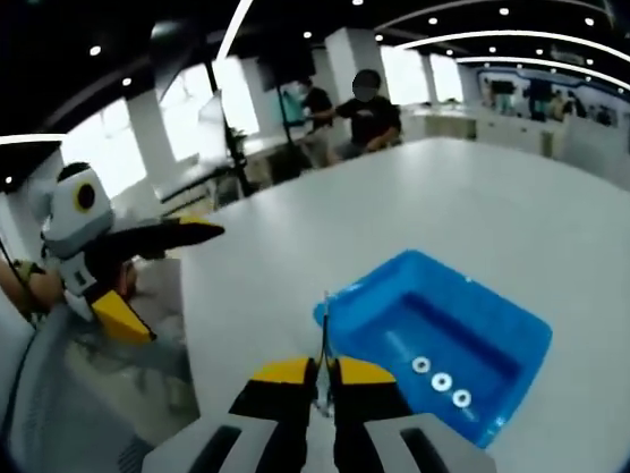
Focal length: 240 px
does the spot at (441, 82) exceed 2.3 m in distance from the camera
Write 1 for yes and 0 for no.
1

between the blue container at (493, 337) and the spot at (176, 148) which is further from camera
spot at (176, 148)

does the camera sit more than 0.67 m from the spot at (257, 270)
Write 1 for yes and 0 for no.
0

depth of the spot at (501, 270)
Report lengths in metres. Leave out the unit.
0.237

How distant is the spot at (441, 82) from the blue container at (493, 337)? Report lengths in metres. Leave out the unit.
6.300

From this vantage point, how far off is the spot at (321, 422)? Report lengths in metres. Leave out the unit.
0.152

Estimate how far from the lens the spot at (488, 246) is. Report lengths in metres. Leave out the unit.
0.282

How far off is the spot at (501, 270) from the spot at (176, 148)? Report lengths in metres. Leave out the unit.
4.280

